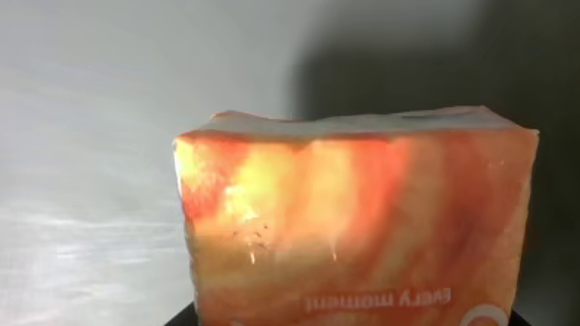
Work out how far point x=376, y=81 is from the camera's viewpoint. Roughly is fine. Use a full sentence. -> From where the picture was taken, point x=376, y=81 is about 4 inches away.
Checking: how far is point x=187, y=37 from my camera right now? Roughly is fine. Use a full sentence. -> Measured from the camera, point x=187, y=37 is 5 inches away.
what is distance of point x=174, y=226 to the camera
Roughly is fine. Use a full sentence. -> The distance from the camera to point x=174, y=226 is 5 inches.
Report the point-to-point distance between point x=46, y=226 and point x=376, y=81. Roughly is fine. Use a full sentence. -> As the crow flies, point x=46, y=226 to point x=376, y=81 is 4 inches.
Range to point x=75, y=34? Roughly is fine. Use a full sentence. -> In camera coordinates, point x=75, y=34 has a depth of 5 inches.
